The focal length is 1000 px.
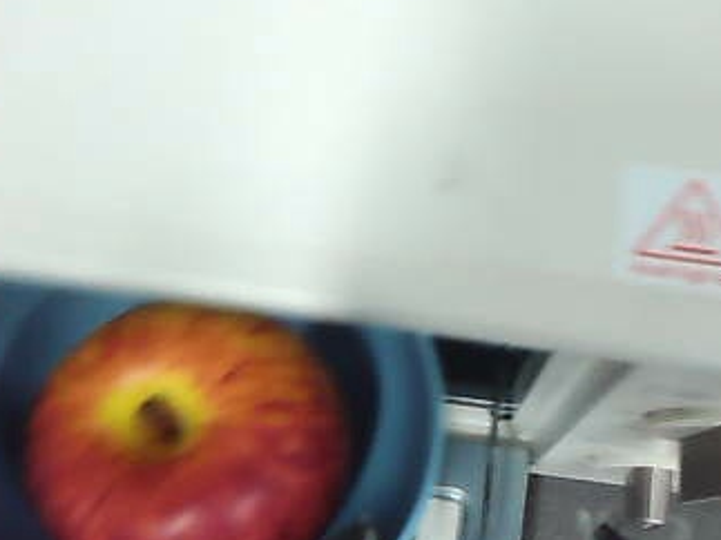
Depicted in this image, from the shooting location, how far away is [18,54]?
0.635ft

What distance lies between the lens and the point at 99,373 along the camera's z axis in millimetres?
237

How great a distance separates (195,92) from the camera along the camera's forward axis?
0.625ft

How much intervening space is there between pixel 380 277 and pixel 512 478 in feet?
0.58

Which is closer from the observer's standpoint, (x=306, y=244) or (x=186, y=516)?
(x=306, y=244)

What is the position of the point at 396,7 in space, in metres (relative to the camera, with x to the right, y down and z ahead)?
(0.007, -0.049, 0.194)

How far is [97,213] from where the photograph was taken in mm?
183

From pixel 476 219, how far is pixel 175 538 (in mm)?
103

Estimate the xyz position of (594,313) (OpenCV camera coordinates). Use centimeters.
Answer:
(4.1, 0.7, 17.4)

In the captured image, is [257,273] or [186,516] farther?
[186,516]

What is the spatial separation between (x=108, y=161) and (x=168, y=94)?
0.65 inches

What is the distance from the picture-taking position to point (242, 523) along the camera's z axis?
22.6cm

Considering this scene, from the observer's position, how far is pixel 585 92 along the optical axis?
0.19m

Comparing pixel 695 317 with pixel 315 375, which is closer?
pixel 695 317

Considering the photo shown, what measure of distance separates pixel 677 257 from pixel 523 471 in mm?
172

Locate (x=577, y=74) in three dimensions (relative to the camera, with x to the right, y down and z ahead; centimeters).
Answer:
(4.0, -3.6, 18.7)

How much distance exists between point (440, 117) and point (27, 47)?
0.245ft

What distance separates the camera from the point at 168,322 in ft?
0.78

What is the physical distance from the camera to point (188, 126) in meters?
0.19

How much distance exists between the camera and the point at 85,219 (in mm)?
183

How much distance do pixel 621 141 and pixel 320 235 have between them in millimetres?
58
